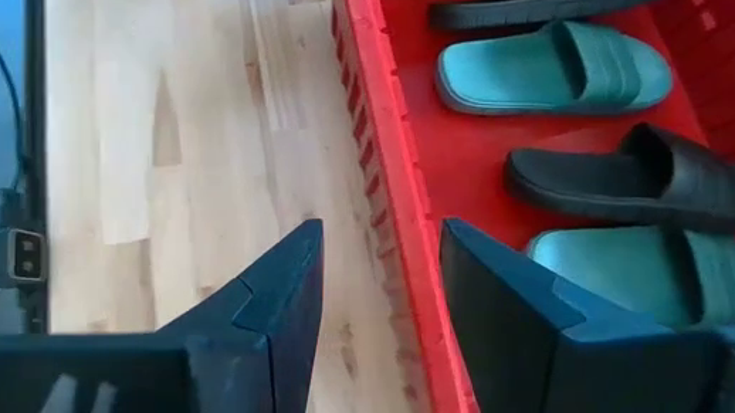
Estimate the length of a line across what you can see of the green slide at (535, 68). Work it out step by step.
Real span ≈ 25.7 cm
Edge pixels: (439, 68), (669, 68)
Span in the image = 669 - 439 = 230 px
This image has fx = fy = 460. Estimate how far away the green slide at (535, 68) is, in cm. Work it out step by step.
Distance = focal length * real span / span in the image = 460 * 25.7 / 230 = 51.4 cm
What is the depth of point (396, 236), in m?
0.268
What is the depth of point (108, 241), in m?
0.458
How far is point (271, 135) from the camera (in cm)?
50.3
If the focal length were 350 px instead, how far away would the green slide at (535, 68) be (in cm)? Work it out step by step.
Distance = focal length * real span / span in the image = 350 * 25.7 / 230 = 39.1 cm
